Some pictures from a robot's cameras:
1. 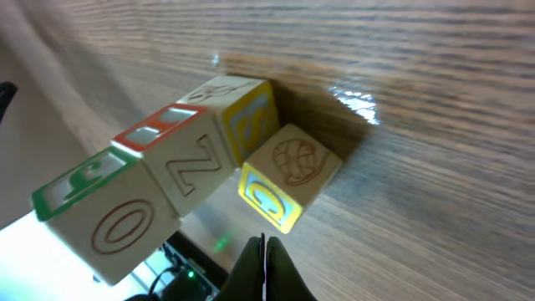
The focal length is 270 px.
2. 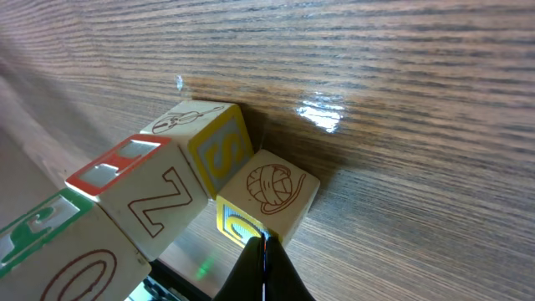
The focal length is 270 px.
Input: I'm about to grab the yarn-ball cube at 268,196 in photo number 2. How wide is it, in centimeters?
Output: Approx. 3.1 cm.
